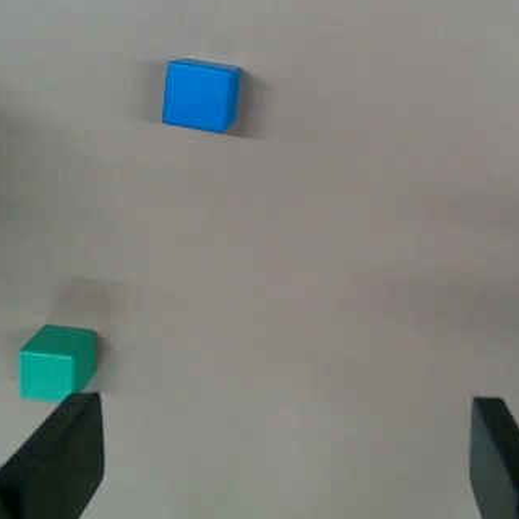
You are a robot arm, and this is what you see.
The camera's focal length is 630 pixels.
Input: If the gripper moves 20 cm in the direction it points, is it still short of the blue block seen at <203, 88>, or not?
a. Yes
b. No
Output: a
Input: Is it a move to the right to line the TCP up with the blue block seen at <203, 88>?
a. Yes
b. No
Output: b
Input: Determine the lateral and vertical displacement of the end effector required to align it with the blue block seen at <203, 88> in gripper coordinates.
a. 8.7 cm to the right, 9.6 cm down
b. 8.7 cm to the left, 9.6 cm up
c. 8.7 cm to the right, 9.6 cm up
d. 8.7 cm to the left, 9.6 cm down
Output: b
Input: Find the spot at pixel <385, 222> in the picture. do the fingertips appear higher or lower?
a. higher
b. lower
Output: b
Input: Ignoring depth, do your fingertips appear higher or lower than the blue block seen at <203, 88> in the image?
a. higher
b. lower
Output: b
